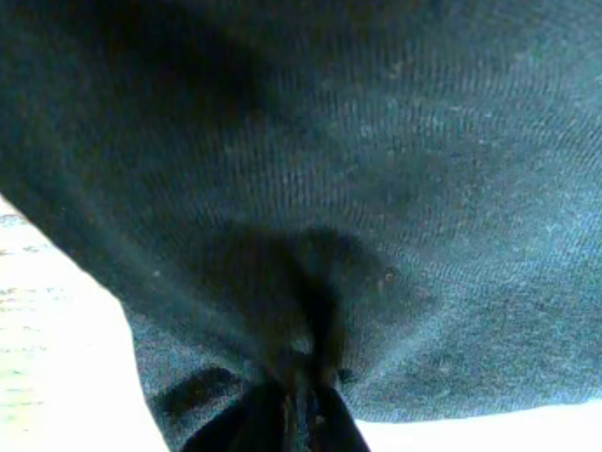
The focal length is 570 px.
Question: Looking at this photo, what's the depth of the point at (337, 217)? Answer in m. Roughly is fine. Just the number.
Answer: 0.08

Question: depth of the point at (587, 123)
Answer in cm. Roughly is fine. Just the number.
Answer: 7

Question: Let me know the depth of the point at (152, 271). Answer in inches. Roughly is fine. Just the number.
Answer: 3

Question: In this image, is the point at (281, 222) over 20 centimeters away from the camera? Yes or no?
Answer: No.

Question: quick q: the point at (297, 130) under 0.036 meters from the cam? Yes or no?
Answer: No.

